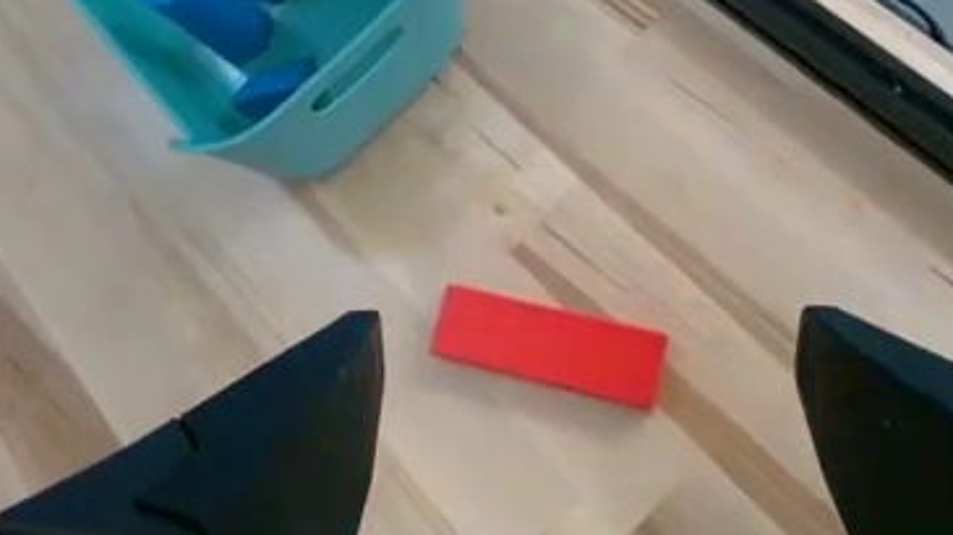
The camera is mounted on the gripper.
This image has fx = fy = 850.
Is the red block still farther away than 300 millimetres along the line the tool tip is pointing?
Answer: no
does the gripper's pointing line pass within 50 millimetres of the red block
Answer: no
